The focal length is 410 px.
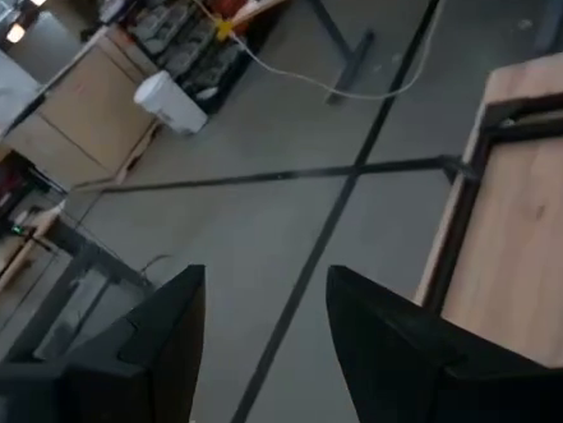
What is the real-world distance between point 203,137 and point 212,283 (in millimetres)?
1958

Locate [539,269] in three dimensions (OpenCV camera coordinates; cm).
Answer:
(30.9, 6.9, 53.0)

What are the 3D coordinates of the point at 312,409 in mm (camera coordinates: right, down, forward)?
(109, 728, 1529)

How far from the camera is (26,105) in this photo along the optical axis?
4.228 m

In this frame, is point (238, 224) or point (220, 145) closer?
point (238, 224)

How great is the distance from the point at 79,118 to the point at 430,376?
15.750ft

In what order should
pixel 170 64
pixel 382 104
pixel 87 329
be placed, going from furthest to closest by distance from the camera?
pixel 170 64
pixel 87 329
pixel 382 104

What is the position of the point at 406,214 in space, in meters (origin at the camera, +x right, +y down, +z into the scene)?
(0.543, 0.011, 1.884)

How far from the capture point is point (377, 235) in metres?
1.898

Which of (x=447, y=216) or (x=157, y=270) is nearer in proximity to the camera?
(x=447, y=216)

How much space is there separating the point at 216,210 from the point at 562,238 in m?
2.488

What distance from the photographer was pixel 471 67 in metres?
2.272

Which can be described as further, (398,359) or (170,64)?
(170,64)

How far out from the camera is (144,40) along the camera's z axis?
3845mm

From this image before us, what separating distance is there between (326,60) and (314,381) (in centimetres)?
259.6

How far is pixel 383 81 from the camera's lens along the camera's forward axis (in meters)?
2.695

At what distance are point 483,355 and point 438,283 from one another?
0.554m

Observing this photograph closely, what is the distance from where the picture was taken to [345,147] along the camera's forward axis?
2.479m

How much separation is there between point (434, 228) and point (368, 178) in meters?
0.531

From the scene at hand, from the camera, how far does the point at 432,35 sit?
2.685m

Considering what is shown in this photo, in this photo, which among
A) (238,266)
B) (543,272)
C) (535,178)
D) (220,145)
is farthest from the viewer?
(220,145)

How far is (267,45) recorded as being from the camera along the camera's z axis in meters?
4.537

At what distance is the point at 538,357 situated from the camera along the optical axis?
1.551ft
